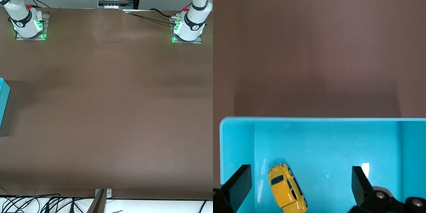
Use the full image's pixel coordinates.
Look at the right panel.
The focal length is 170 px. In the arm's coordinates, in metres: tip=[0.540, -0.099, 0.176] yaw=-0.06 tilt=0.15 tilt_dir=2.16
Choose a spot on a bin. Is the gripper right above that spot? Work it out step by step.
Bin: at (419, 146)
Spot straight below the gripper: (316, 137)
Error right in the picture ≈ 0.172 m
Error up in the picture ≈ -0.006 m
Picture right, in the arm's axes = (cos(yaw), sin(yaw)) = (cos(-0.06), sin(-0.06)) = (0.998, -0.060)
Picture up, in the arm's axes = (-sin(yaw), cos(yaw)) = (0.060, 0.998)
Move = error right · picture right + error up · picture up = 0.172 · (0.998, -0.060) + (-0.006) · (0.060, 0.998) = (0.171, -0.016) m
Target = tip + move = (0.540, -0.099) + (0.171, -0.016) = (0.711, -0.115) m
Length of the move = √(0.171² + (-0.016)²) = 0.172 m
Lined up (within 0.02 m)? 0.172 ≥ 0.02, so no
